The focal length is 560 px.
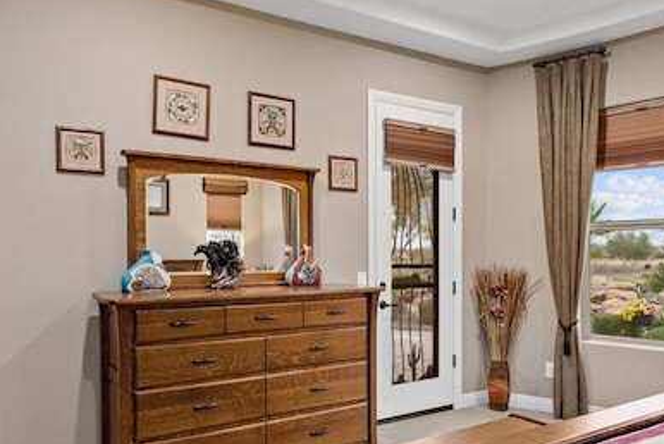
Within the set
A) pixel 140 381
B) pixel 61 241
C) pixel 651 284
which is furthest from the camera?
pixel 651 284

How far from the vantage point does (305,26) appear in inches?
153

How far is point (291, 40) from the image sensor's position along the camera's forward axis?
3827 millimetres

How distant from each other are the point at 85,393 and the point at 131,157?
1.30m

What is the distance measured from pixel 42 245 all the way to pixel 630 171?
3921 mm

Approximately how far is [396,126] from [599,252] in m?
1.81

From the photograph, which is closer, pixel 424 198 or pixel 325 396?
pixel 325 396

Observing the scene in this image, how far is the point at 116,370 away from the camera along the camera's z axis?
2652 mm

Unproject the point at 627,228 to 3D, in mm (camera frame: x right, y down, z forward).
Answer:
(2149, 54, 4200)

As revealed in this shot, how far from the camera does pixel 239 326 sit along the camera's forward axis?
9.11ft

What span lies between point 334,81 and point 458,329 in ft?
7.12

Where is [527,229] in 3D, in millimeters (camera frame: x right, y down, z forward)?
(1564, 73, 4596)

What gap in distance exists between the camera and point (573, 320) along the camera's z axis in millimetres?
4238

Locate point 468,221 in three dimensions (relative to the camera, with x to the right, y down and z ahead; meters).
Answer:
(1.12, 0.00, 4.71)

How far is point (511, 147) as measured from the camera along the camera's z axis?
4735 millimetres

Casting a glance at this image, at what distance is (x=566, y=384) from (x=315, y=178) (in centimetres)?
241

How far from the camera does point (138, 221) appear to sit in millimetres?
3111

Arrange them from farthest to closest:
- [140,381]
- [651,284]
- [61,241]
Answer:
[651,284] → [61,241] → [140,381]

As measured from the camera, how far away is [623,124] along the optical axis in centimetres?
419

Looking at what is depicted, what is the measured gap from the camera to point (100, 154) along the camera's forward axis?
3055 millimetres

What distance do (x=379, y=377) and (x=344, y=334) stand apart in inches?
43.7

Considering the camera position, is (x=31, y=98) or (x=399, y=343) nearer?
(x=31, y=98)
